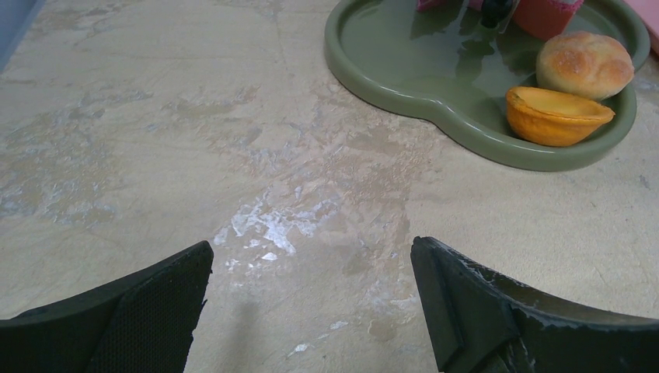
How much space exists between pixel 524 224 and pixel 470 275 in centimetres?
13.6

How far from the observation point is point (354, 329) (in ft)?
0.573

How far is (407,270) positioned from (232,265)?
10.0cm

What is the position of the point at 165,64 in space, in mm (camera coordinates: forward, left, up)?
(279, 143, 106)

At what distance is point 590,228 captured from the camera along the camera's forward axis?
207 mm

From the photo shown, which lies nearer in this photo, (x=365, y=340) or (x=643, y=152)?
(x=365, y=340)

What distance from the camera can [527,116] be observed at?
8.19 inches

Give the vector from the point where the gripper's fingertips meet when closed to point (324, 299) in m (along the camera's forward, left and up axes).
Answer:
(0.034, -0.002, -0.035)

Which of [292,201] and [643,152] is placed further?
[643,152]

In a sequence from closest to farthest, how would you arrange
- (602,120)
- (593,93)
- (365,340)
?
(365,340), (602,120), (593,93)

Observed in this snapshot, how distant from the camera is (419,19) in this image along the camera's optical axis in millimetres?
313

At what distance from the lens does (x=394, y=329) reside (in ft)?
0.574

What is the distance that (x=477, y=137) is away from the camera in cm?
22.7

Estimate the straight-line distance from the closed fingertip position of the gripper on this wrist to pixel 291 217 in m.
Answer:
0.063

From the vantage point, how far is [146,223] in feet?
0.667

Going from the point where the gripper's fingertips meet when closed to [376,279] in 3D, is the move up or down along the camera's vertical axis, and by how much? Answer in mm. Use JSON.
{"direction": "down", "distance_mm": 26}

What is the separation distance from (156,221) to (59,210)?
6.3cm

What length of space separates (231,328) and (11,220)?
156 mm

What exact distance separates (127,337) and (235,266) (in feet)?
0.353

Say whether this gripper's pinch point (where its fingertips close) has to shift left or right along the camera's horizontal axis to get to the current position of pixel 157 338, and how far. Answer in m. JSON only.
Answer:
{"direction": "left", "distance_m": 0.045}

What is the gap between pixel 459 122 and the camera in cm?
23.2

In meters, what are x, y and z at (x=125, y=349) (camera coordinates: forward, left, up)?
(0.083, 0.052, -0.040)

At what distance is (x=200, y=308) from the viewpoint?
133 mm

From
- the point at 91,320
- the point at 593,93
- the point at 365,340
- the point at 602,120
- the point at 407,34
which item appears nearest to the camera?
the point at 91,320

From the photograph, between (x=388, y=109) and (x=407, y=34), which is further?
(x=407, y=34)

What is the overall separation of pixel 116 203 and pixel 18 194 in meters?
0.065

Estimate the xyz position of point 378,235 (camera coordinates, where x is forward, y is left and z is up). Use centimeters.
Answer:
(20.2, -2.6, -2.7)
